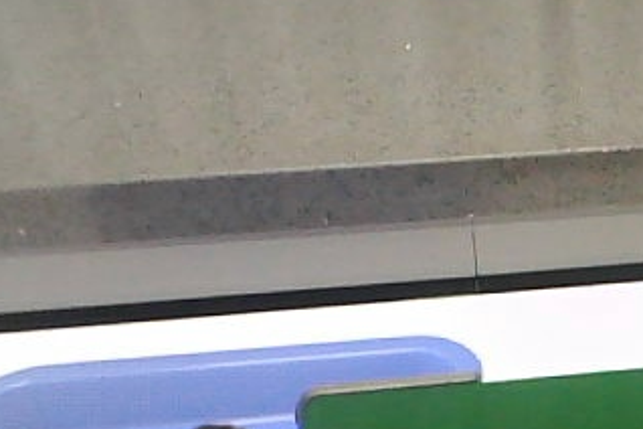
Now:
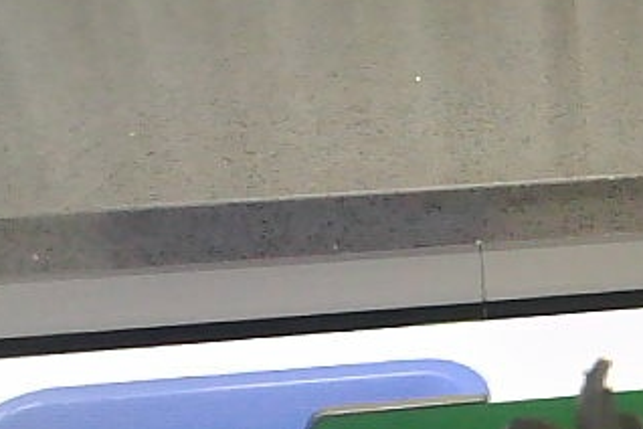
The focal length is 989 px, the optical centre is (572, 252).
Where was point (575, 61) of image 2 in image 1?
[568, 28]
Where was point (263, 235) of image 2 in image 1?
[252, 209]
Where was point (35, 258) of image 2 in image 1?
[21, 232]
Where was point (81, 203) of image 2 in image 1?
[67, 177]
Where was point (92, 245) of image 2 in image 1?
[78, 220]
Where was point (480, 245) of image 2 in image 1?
[472, 219]
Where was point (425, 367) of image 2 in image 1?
[418, 344]
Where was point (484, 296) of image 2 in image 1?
[477, 270]
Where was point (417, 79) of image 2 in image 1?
[408, 47]
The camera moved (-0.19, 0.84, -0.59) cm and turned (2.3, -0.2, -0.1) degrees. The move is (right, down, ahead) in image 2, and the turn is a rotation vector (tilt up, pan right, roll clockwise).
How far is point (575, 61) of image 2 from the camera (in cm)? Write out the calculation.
Same point in image 1: (568, 28)
Lens distortion: small
Without the rotation = (568, 28) rotated by (-2.3, 0.2, 0.1) degrees = (572, 69)
Disparity in y = 69 - 61 = 8 px, too small to triangulate
Estimated depth ≈ 78.0 cm
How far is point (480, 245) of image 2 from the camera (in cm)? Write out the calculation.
Same point in image 1: (472, 219)
Lens distortion: small
Without the rotation = (472, 219) rotated by (-2.3, 0.2, 0.1) degrees = (476, 259)
Disparity in y = 259 - 245 = 14 px
Pixels from centre = 259 - 252 = 7 px
Depth = (focal length · move down - pixels from centre · move ahead) / disparity = (989 · 0.84 - 7 · (-0.59)) / 14 = (830.76 - (-4.13)) / 14 = 834.89 / 14 = 59.6 cm
